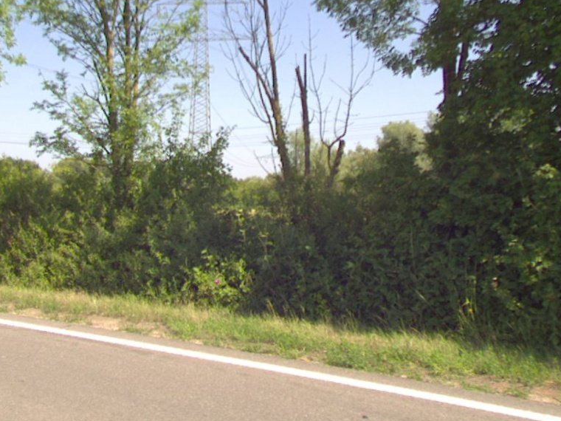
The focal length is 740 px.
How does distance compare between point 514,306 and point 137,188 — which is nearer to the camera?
point 514,306

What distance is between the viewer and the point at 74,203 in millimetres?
13491

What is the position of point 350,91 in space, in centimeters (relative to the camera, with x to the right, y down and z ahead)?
(95, -160, 1022)

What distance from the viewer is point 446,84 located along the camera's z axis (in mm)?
8084

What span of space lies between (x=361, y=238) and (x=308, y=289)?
925 millimetres

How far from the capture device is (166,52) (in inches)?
429

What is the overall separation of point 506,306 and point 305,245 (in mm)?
2726

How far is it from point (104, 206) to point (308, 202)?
11.4 ft

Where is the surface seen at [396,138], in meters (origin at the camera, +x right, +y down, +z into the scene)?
(1.33, -0.81, 8.66)

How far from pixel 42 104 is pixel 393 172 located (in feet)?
20.0

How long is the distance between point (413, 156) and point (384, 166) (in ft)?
1.48

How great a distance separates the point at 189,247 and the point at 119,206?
2.37 meters

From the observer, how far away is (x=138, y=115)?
10.6 metres

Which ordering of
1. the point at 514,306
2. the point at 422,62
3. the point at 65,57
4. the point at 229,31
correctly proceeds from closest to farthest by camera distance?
the point at 514,306
the point at 422,62
the point at 229,31
the point at 65,57

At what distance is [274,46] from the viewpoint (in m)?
10.2

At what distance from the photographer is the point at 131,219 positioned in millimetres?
10785

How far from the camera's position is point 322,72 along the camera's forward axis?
10051mm

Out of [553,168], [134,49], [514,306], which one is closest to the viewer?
[514,306]

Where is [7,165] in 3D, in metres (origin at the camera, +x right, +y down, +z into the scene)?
(-5.29, -0.85, 13.80)

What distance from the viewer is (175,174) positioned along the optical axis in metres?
11.6

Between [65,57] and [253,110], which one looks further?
[65,57]

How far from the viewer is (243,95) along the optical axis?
417 inches

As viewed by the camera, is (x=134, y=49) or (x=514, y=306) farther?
(x=134, y=49)
